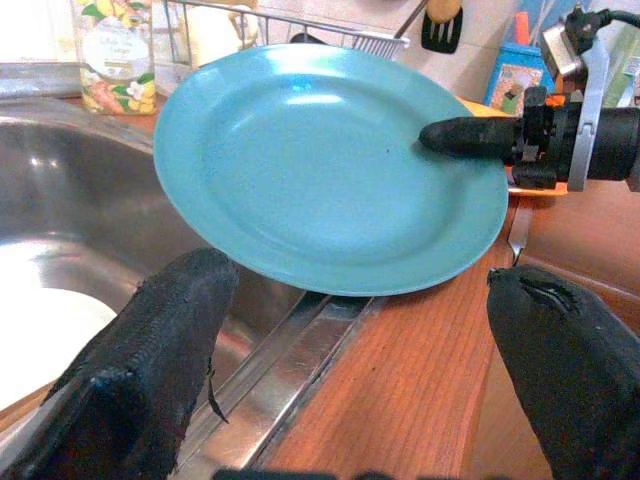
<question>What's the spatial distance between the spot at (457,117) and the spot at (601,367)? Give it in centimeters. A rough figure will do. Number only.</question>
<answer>26</answer>
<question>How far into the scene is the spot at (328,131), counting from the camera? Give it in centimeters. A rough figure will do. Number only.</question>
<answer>31</answer>
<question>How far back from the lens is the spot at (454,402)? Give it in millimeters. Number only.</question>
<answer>170</answer>
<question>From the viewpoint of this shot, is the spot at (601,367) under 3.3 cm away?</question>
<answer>No</answer>
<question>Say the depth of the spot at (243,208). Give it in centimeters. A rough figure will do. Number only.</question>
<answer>24</answer>
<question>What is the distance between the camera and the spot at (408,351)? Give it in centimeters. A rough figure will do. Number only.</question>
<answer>19</answer>
